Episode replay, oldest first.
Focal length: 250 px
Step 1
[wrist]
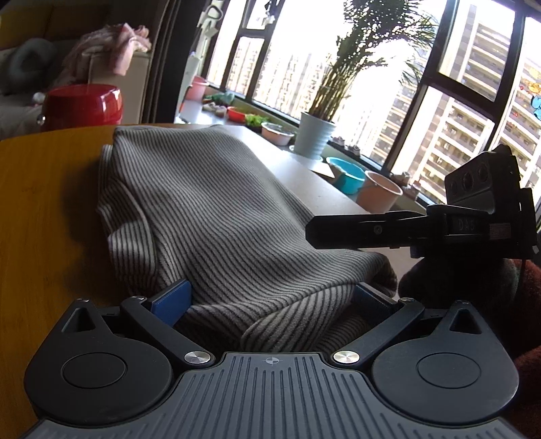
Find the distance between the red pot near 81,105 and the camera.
0.44 m.
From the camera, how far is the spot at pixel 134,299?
0.09 m.
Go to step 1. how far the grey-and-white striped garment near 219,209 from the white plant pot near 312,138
1.97 m.
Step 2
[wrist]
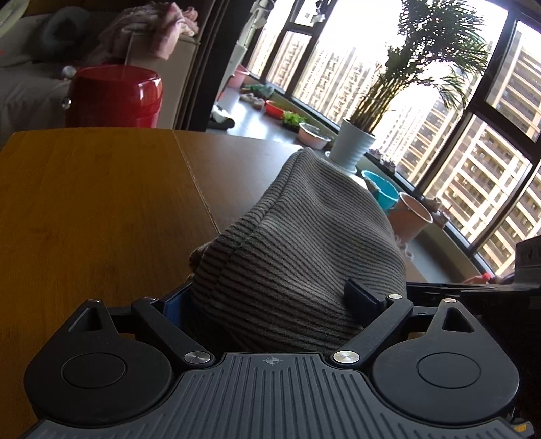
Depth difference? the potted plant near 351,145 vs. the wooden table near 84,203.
1.69 m.
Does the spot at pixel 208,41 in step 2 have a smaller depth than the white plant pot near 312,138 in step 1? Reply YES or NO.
YES.
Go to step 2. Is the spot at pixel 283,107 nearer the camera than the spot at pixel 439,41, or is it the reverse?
The spot at pixel 439,41.
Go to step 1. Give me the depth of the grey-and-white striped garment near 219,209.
0.20 m.
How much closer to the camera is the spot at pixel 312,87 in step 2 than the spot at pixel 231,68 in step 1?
0.53 m.
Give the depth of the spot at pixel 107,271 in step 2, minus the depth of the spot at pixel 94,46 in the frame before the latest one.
-0.41 m.
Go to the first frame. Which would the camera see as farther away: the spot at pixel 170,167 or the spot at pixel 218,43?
The spot at pixel 218,43.
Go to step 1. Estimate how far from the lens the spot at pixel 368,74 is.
1.86 m.
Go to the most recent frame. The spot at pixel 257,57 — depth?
3.39 m.
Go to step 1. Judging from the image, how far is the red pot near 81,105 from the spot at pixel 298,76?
2.58 m.
